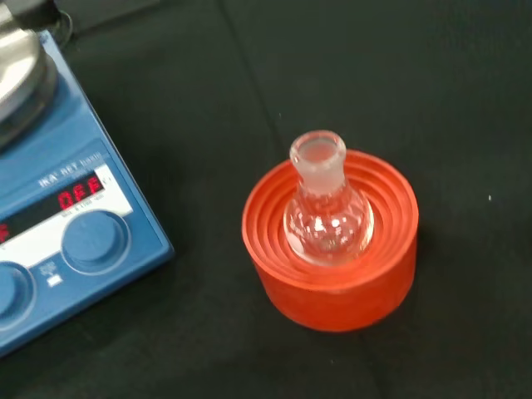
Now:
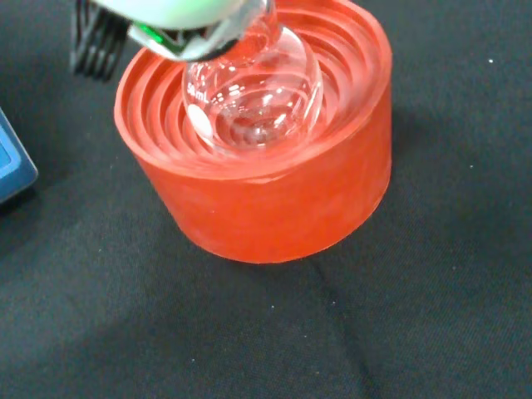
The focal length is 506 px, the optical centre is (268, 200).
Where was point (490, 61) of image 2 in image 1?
[490, 197]
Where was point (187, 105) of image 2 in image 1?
[288, 232]
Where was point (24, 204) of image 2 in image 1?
[163, 268]
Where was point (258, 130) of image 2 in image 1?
[329, 247]
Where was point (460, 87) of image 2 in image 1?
[467, 214]
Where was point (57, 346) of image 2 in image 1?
[194, 372]
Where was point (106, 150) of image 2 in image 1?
[217, 232]
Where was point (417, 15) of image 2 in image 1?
[442, 149]
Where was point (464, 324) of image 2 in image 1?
[452, 386]
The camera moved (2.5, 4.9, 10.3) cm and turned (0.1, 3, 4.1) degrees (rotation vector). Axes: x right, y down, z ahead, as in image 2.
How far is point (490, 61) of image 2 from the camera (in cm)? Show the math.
Match in image 1: (490, 197)
Lens distortion: small
Without the rotation = (490, 197) rotated by (-0.1, -3, -4.1) degrees = (458, 183)
Shift in y = 183 - 61 = 122 px
Pixels from centre = 183 - 200 = -17 px
Depth = (focal length * move down - pixels from centre * move ahead) / shift = (506 * 4.9 - (-17) * 10.3) / 122 = (2479.4 - (-175.1)) / 122 = 2654.5 / 122 = 21.8 cm
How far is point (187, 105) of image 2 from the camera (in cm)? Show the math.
Match in image 1: (288, 232)
Lens distortion: small
Without the rotation = (288, 232) rotated by (-0.1, -3, -4.1) degrees = (264, 232)
Shift in y = 232 - 105 = 127 px
Pixels from centre = 232 - 200 = 32 px
Depth = (focal length * move down - pixels from centre * move ahead) / shift = (506 * 4.9 - 32 * 10.3) / 127 = (2479.4 - 329.6) / 127 = 2149.8 / 127 = 16.9 cm
